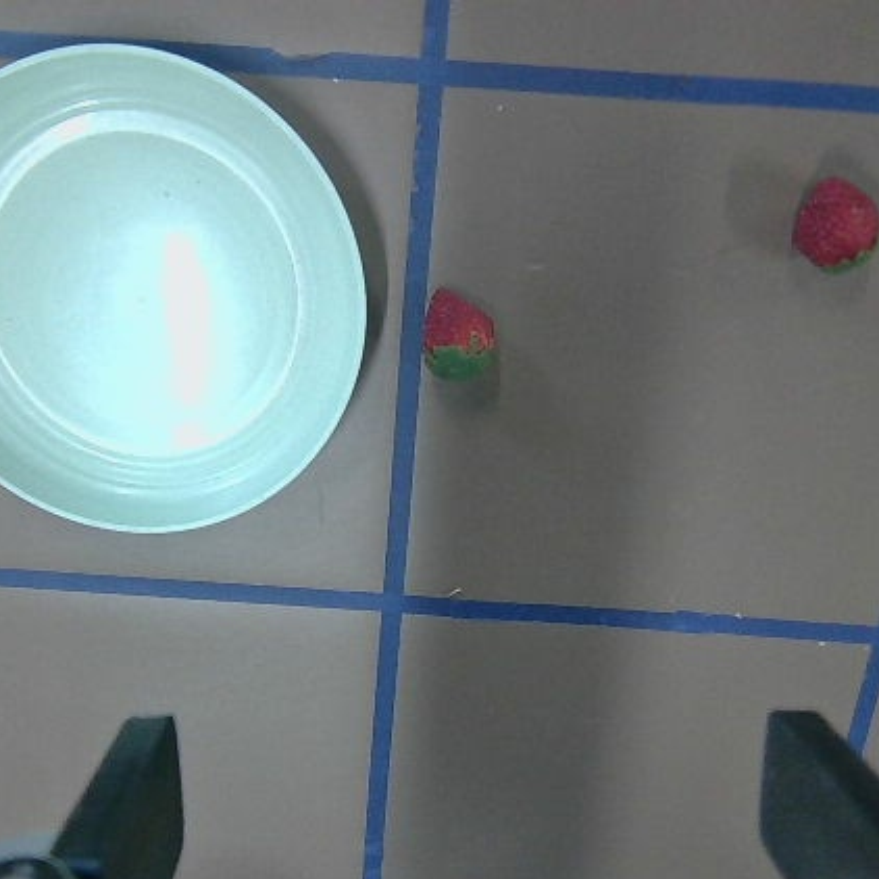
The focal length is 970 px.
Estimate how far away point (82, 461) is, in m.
0.435
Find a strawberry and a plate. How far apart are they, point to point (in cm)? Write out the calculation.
Strawberry: pixel (838, 223), depth: about 37.4 cm
Plate: pixel (126, 282), depth: about 41.3 cm
Gap across the image: about 28.5 cm
Depth gap = 41.3 - 37.4 = 3.9 cm
Distance = sqrt(gap across the image^2 + depth gap^2) = sqrt(28.5^2 + 3.9^2) = 28.8 cm
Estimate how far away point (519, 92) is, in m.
0.388
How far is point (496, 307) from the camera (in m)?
0.418
